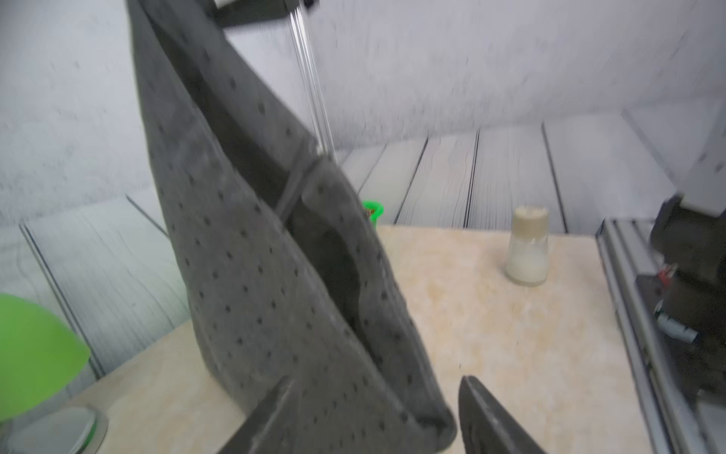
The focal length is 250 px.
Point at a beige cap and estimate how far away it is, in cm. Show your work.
Location: (530, 218)
Edge pixels: (529, 239), (530, 206)
Span in the image = √((530 − 529)² + (239 − 206)²) = 33 px
Actual span ≈ 4.9 cm
Depth = focal length × actual span ÷ span in the image = 250 × 4.9 ÷ 33 = 37.1 cm
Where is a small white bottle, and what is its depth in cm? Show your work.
Location: (528, 259)
Edge pixels: (524, 285), (535, 207)
Span in the image = √((535 − 524)² + (285 − 207)²) = 79 px
Actual span ≈ 11.9 cm
Depth = focal length × actual span ÷ span in the image = 250 × 11.9 ÷ 79 = 37.7 cm
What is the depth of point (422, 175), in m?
0.722
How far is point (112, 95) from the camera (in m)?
0.440
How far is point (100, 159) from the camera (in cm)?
43.1
